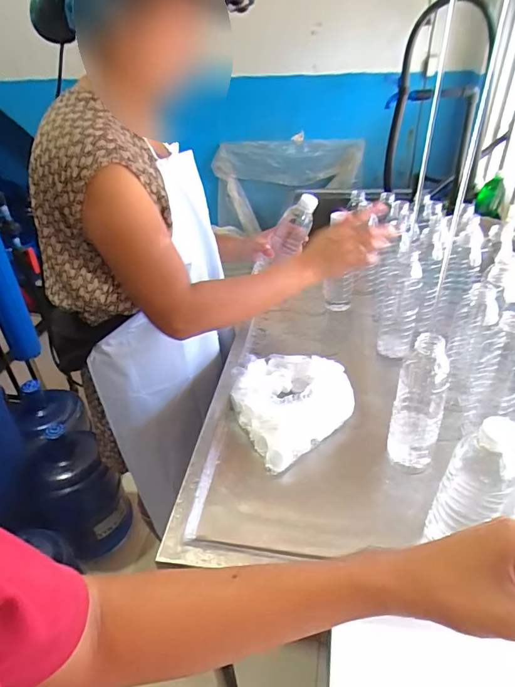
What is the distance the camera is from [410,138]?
1.50 meters

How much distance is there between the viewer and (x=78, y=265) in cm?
70.7

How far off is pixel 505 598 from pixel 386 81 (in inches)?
51.36

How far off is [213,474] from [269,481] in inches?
3.13

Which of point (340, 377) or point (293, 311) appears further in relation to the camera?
point (293, 311)

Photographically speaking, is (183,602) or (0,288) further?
(0,288)

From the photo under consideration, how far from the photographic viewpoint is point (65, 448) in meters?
1.30

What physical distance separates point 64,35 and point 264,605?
0.82m

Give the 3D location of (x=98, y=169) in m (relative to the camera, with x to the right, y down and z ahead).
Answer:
(-0.219, -0.238, 0.599)

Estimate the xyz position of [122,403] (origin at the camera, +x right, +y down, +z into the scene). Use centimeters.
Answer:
(-26.4, 11.8, 85.4)

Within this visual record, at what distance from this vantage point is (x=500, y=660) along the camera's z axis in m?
0.44

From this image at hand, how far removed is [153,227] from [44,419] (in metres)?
1.03

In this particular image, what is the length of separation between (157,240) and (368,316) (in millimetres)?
485

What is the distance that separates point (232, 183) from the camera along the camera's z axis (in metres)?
1.76

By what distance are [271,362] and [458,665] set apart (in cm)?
48.5

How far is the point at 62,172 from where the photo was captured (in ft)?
1.99

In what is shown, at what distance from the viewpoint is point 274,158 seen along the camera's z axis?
66.34 inches

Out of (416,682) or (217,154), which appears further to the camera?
(217,154)

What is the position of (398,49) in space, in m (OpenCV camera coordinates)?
(0.482, -1.006, 1.497)

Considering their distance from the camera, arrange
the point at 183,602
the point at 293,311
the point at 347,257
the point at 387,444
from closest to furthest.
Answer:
the point at 183,602 → the point at 387,444 → the point at 347,257 → the point at 293,311

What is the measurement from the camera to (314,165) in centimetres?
166.4

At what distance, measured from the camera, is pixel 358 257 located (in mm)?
722

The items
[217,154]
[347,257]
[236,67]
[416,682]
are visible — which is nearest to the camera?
[416,682]
